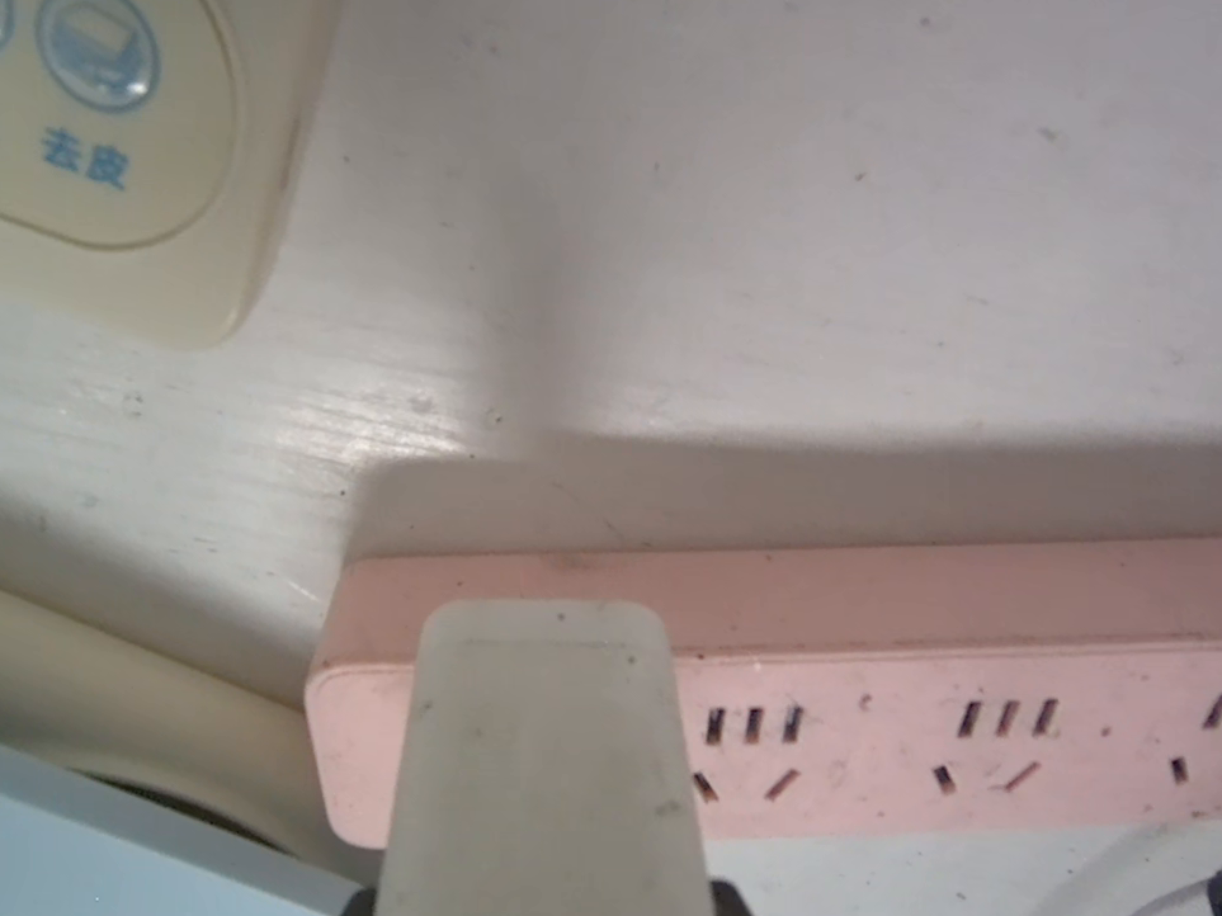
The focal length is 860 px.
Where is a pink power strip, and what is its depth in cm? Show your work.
Position in the image: (1123, 680)
Edge pixels: (1001, 546), (1008, 825)
Apparent size = √((1008 − 1001)² + (825 − 546)²) = 279 px
Physical size ≈ 4.7 cm
Distance from the camera = focal length × physical size / apparent size = 860 × 4.7 / 279 = 14.5 cm
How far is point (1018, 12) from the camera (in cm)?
11.1
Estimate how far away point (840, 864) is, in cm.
20.9
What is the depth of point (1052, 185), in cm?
12.3
